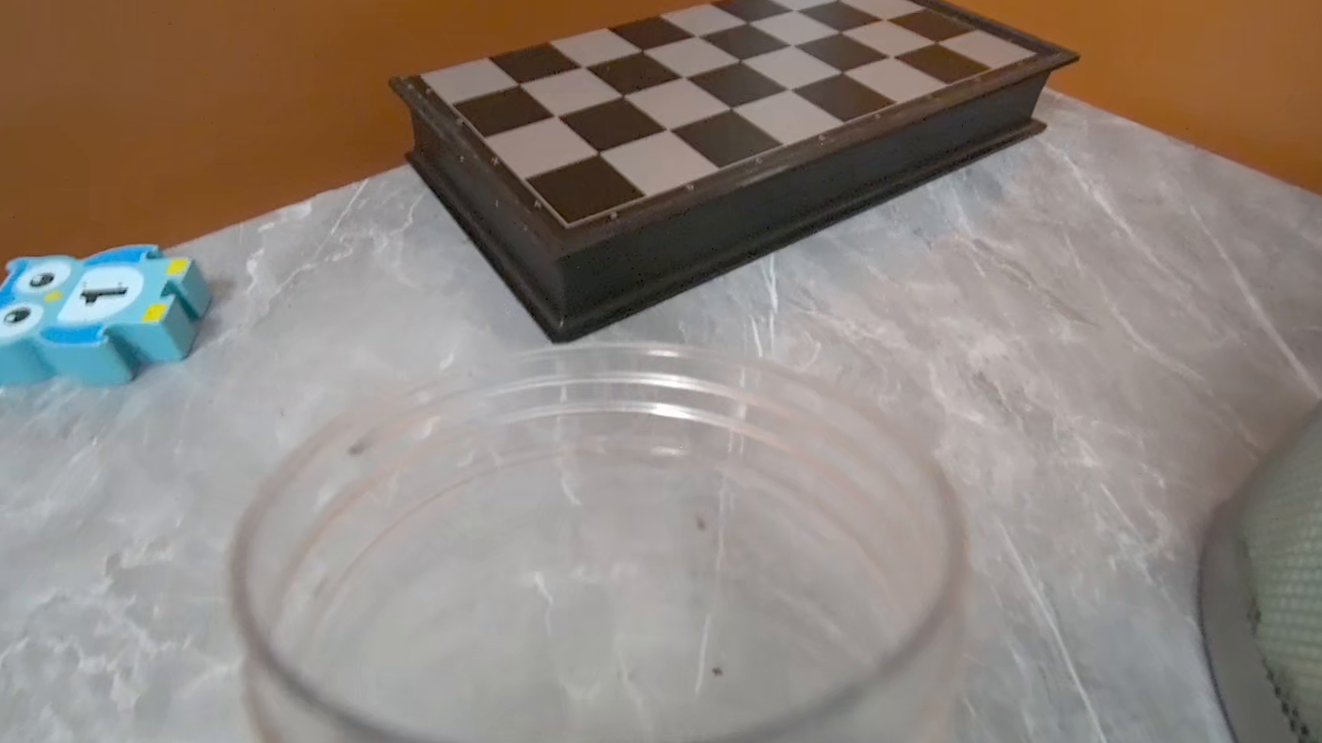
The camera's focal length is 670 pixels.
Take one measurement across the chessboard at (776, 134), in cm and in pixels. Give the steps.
True size ~ 31.9 cm
Edge pixels: (455, 215), (1071, 61)
Size in pixels = sqrt((1071 - 455)**2 + (215 - 61)**2) = 635 px
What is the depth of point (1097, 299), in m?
0.280
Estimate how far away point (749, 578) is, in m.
0.202
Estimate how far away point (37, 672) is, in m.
0.174
